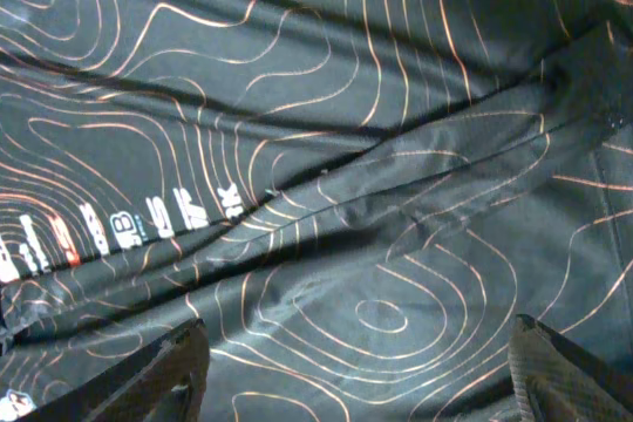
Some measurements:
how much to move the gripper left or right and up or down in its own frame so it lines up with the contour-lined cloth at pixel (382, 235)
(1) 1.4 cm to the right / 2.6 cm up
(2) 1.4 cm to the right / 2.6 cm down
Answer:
(2)
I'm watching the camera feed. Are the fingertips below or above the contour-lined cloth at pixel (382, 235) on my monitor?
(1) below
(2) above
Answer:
(1)
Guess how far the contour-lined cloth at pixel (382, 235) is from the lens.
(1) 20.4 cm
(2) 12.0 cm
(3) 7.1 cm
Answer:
(1)
